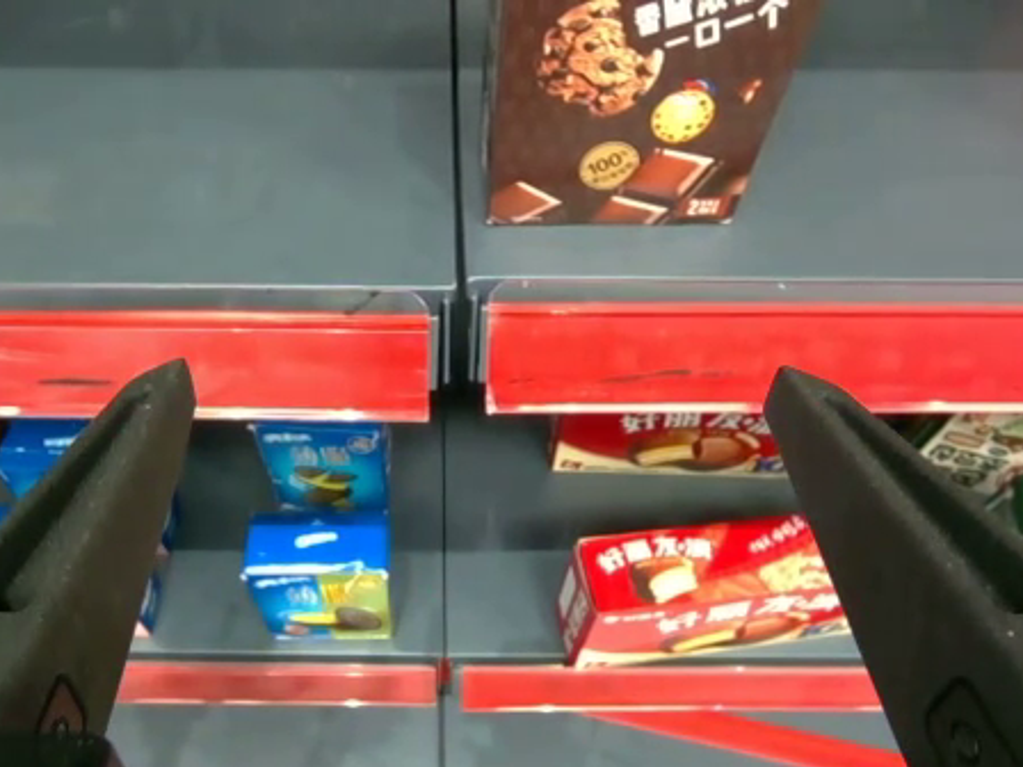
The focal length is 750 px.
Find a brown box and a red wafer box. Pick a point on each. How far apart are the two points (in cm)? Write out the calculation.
Brown box: at (635, 83), depth: about 22.5 cm
Red wafer box: at (677, 592), depth: about 50.9 cm
Gap across the image: about 24.7 cm
Depth gap = 50.9 - 22.5 = 28.4 cm
Distance = sqrt(gap across the image^2 + depth gap^2) = sqrt(24.7^2 + 28.4^2) = 37.6 cm
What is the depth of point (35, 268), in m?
0.263
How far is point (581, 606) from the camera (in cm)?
53.5
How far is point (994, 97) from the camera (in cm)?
32.0
